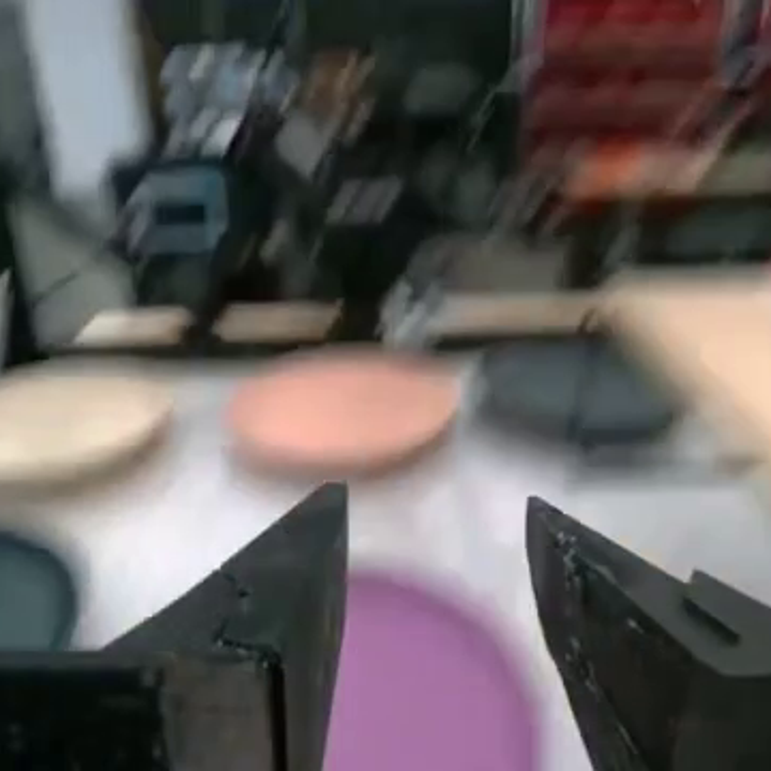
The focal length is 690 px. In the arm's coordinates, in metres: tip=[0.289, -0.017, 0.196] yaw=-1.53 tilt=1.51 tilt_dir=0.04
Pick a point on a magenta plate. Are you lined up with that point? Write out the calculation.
Magenta plate: at (431, 699)
Spot straight below the gripper: below the picture
Gap right in the picture ~ 0.011 m
Gap up in the picture ~ 0.142 m
Picture right, in the arm's axes = (cos(yaw), sin(yaw)) = (cos(-1.53), sin(-1.53)) = (0.041, -0.999)
Picture up, in the arm's axes = (-sin(yaw), cos(yaw)) = (0.999, 0.041)
Move = gap right * picture right + gap up * picture up = 0.011 * (0.041, -0.999) + 0.142 * (0.999, 0.041) = (0.142, -0.005) m
Goal = tip + move = (0.289, -0.017) + (0.142, -0.005) = (0.431, -0.022) m
Length of the move = sqrt(0.142**2 + (-0.005)**2) = 0.142 m
Lined up (within 0.02 m)? 0.142 >= 0.02, so no
